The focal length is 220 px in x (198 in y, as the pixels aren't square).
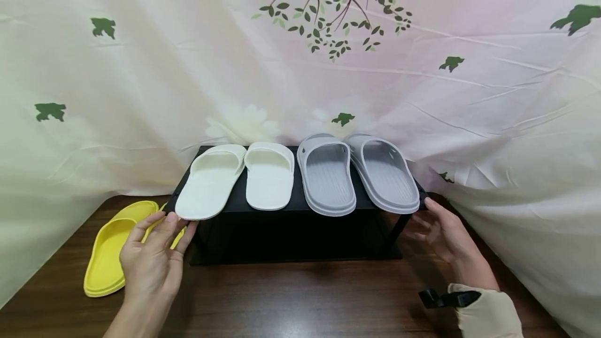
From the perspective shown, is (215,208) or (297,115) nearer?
(215,208)

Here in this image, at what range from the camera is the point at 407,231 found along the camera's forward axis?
471 mm

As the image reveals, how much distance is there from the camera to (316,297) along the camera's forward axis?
41.1 cm

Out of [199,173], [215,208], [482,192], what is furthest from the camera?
[482,192]

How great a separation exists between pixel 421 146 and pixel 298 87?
32.3 cm

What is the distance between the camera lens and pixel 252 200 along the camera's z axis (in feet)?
1.178

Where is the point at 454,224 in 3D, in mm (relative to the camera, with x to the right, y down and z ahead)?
(255, 100, 351)

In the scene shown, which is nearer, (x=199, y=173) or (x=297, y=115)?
(x=199, y=173)

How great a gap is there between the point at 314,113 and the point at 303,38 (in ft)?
0.551

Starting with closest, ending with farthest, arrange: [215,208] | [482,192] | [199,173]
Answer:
[215,208] → [199,173] → [482,192]

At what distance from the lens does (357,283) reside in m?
0.438

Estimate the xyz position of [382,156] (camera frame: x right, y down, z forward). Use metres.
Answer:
(0.191, -0.032, 0.487)

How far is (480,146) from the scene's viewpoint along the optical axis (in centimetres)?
46.0

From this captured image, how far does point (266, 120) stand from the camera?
1.638 ft

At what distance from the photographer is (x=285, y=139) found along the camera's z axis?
540mm

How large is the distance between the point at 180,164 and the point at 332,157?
1.174ft

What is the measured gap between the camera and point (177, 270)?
304 millimetres

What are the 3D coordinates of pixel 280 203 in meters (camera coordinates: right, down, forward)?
(-0.028, 0.064, 0.363)

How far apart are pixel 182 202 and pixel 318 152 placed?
0.967 ft

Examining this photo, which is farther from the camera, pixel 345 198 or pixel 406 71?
pixel 406 71

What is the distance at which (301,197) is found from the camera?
15.00 inches

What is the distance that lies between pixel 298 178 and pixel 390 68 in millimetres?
299

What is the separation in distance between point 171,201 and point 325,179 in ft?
0.879
